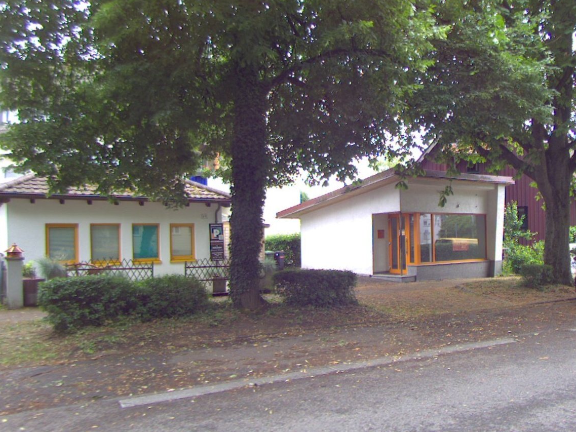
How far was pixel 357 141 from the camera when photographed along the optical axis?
9301 mm

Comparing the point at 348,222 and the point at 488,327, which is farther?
the point at 348,222

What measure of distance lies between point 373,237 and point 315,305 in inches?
400

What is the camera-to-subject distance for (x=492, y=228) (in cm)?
2055

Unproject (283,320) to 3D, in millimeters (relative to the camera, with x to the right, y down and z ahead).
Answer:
(-61, 1774, 8757)

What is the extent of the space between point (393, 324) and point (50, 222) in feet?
34.6

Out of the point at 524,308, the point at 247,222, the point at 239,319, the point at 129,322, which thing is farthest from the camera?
the point at 524,308

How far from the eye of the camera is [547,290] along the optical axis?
43.2 ft

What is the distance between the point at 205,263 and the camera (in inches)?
556

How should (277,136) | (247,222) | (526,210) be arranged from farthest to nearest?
(526,210) → (277,136) → (247,222)

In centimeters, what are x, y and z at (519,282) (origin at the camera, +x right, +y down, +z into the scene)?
(678, 187, 1401)

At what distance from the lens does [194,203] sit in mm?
16704

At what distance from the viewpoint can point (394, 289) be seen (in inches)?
545

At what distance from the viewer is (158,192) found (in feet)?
29.4

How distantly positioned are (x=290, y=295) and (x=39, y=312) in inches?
186

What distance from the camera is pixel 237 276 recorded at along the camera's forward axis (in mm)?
9172

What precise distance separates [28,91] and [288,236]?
53.3ft

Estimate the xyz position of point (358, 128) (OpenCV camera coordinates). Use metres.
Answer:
(1.21, -1.42, 8.41)

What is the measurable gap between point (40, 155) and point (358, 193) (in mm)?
13427

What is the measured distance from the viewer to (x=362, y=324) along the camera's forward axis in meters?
8.72

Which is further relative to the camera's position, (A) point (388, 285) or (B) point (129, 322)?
(A) point (388, 285)

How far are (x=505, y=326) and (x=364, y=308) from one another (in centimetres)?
279

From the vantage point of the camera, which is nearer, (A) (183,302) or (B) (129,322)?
(B) (129,322)
